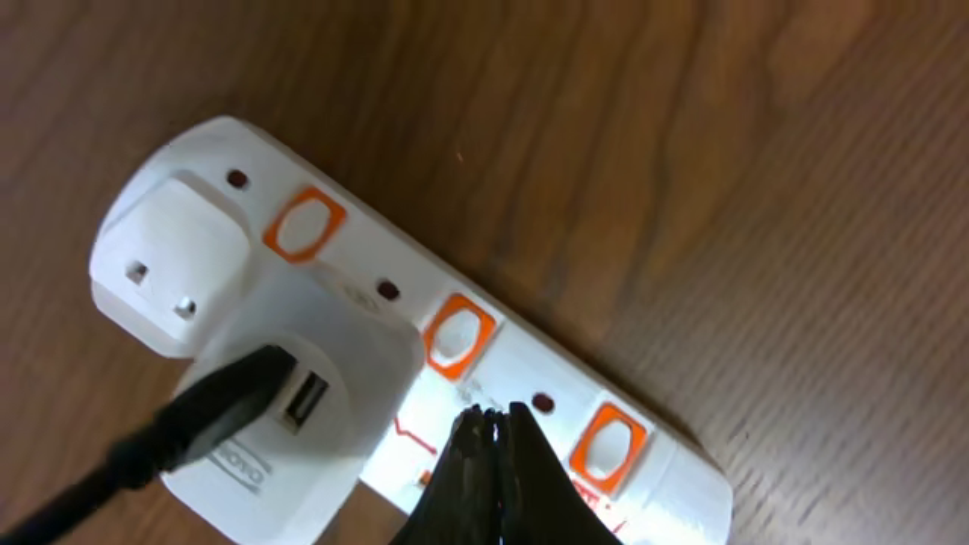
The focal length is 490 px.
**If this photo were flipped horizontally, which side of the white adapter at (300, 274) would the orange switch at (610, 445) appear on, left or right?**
left

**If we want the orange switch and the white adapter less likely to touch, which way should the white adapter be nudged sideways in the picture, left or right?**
left

